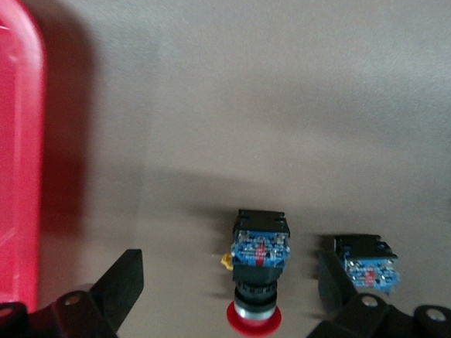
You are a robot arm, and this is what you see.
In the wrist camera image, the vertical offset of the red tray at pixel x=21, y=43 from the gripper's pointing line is 0.119 m up.
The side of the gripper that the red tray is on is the left.
